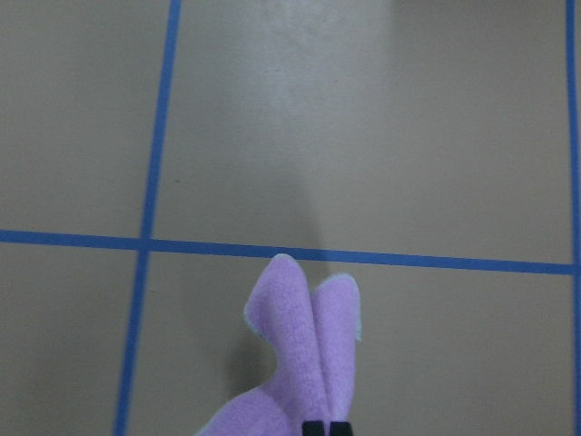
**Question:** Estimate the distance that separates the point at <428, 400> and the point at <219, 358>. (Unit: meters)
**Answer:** 0.185 meters

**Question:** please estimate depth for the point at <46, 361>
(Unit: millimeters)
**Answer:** 335 millimeters

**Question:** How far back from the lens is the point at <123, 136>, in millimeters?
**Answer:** 367 millimeters

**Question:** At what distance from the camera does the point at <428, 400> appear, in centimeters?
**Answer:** 36.5 centimeters

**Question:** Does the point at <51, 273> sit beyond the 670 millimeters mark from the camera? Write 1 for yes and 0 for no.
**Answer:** 0

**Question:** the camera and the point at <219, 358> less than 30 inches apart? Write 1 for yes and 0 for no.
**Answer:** 1

